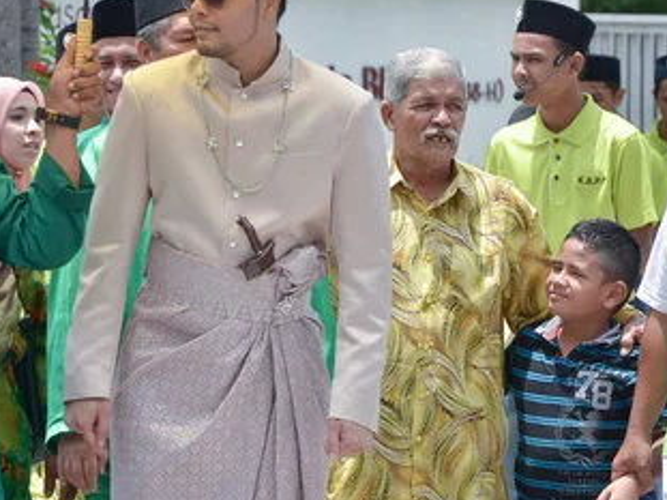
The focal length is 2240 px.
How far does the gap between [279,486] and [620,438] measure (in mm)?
1646

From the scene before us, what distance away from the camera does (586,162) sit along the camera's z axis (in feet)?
27.7

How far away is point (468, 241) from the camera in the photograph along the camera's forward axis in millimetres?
6602

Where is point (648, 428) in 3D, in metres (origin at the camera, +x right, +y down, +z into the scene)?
(0.88, 0.50, 6.29)

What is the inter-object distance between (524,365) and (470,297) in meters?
0.31

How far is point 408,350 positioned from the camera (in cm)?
651

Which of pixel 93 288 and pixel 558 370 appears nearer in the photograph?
pixel 93 288

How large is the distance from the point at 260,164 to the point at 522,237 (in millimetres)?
1593

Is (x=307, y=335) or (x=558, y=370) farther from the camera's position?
(x=558, y=370)

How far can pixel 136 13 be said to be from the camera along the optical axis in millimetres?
6640

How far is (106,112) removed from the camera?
6954mm

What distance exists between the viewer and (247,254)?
5.25 metres

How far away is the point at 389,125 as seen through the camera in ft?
22.3

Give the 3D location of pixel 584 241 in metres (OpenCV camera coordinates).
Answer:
(0.75, -0.03, 6.66)

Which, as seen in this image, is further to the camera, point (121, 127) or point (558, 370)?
point (558, 370)

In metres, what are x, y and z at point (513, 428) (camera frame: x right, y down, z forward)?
(0.59, 0.58, 7.35)

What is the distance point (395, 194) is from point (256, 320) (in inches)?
58.6

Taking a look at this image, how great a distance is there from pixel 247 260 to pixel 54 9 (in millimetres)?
9756

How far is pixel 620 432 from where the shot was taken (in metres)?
6.58

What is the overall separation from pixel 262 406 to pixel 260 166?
567 mm

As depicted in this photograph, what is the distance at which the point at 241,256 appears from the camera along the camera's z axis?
525cm
